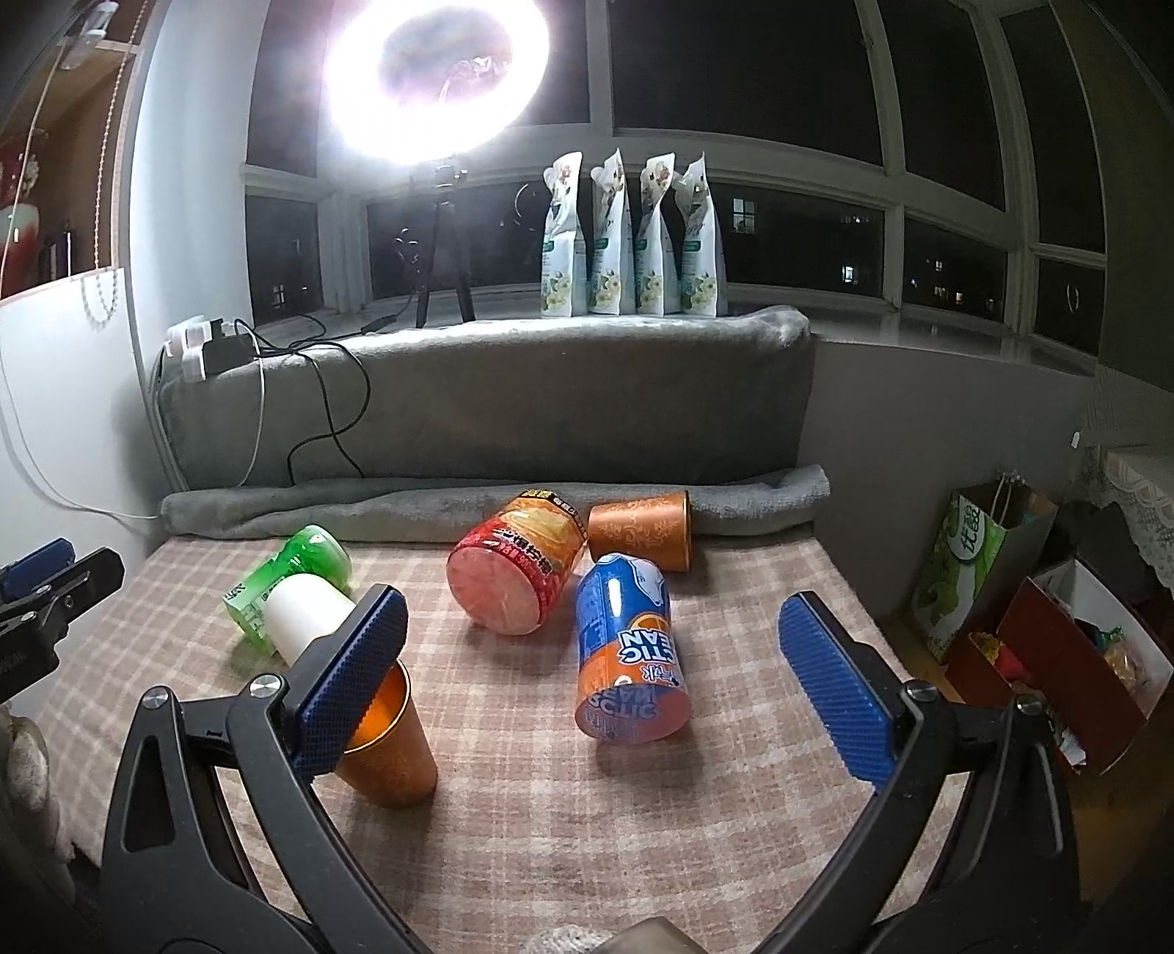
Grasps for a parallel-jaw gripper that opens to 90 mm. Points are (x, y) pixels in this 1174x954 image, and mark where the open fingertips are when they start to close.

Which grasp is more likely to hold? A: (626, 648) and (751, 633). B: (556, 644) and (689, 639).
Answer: B

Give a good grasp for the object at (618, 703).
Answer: [[561, 646], [685, 638]]

